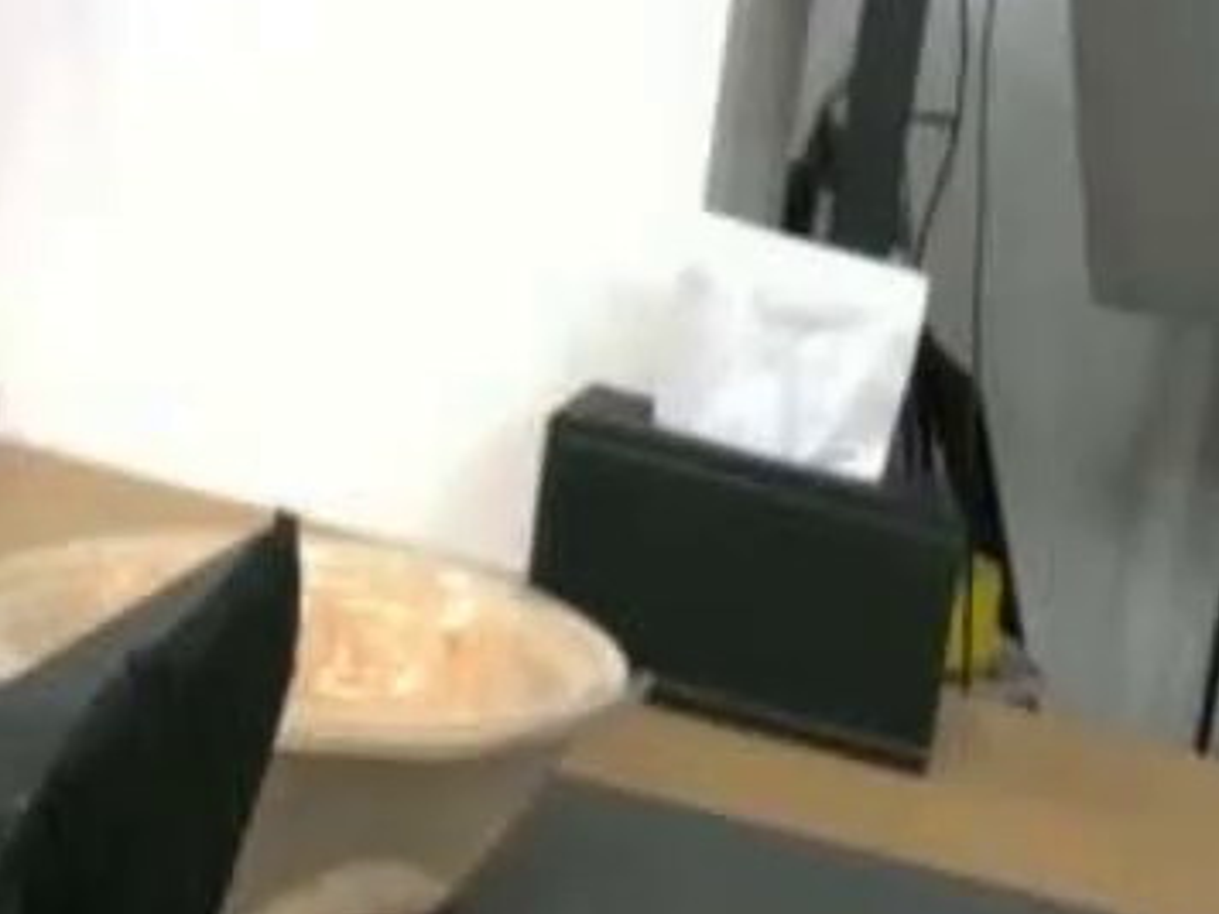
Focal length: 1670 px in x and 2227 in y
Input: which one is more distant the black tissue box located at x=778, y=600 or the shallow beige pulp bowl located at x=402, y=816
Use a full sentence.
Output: Of the black tissue box located at x=778, y=600 and the shallow beige pulp bowl located at x=402, y=816, the one sitting further away is the black tissue box.
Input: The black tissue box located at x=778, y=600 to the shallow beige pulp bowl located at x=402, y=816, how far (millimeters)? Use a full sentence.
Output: The straight-line distance between the black tissue box located at x=778, y=600 and the shallow beige pulp bowl located at x=402, y=816 is 315 millimeters.
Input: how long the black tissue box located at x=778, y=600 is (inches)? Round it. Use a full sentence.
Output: The overall length of the black tissue box located at x=778, y=600 works out to 8 inches.
